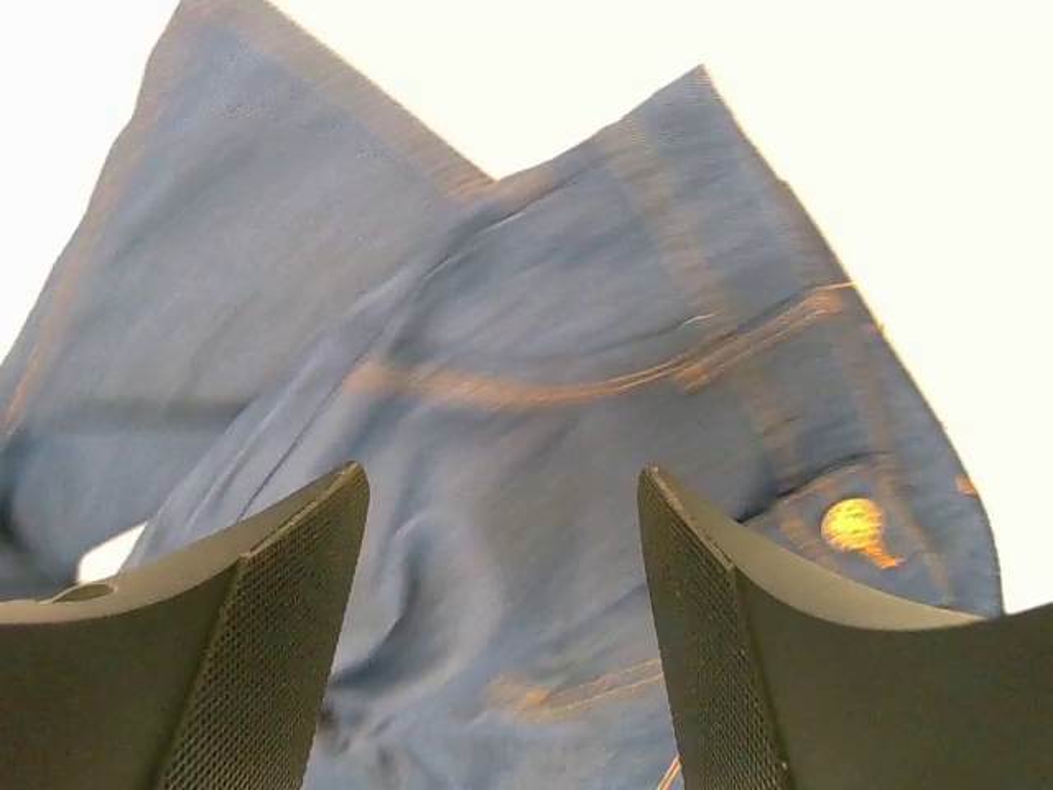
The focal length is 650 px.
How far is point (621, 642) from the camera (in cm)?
31.9
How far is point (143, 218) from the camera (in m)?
0.269
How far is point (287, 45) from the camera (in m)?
0.234
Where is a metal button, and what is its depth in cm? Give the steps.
Pixel: (856, 524)
Endpoints: (832, 547), (883, 527)
Apparent span = sqrt((883 - 832)^2 + (547 - 527)^2) = 55 px
True span: about 2.2 cm
Depth = focal length * true span / apparent span = 650 * 2.2 / 55 = 26.0 cm
